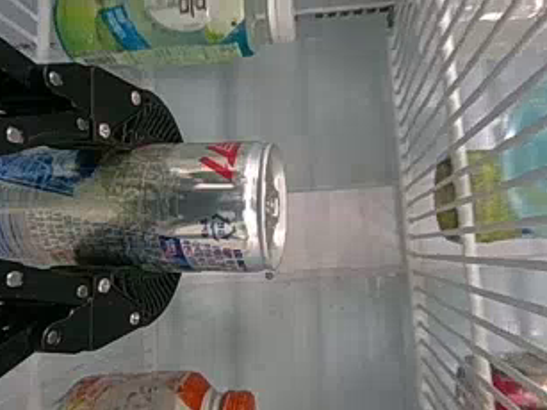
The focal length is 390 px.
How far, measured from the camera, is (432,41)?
0.871 ft

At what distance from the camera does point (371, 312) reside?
0.399 m

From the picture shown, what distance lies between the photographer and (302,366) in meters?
0.407

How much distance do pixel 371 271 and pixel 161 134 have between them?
11.54 inches

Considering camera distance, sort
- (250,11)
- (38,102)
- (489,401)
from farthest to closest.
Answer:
(250,11), (489,401), (38,102)

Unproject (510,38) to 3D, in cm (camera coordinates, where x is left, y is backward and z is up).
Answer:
(-16.6, -25.6, 11.7)

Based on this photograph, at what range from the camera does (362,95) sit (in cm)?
42.4

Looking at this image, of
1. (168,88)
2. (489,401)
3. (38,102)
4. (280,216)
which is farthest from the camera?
(168,88)

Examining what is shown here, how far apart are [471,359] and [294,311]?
0.201 m

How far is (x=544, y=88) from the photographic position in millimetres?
135

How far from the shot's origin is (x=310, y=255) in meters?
0.411

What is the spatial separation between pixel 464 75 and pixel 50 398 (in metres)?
0.343

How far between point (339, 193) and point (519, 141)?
26.3cm

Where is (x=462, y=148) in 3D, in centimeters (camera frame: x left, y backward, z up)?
(-11.5, -22.5, 3.4)

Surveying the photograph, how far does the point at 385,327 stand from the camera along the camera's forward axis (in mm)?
395

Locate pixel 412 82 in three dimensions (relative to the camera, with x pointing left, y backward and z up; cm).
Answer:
(-12.3, -33.1, 10.8)

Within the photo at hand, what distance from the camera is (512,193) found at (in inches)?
6.44

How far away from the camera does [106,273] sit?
131mm

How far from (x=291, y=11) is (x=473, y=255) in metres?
0.215

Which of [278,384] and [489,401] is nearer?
[489,401]

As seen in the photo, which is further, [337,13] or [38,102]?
[337,13]

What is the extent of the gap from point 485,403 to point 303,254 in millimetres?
229
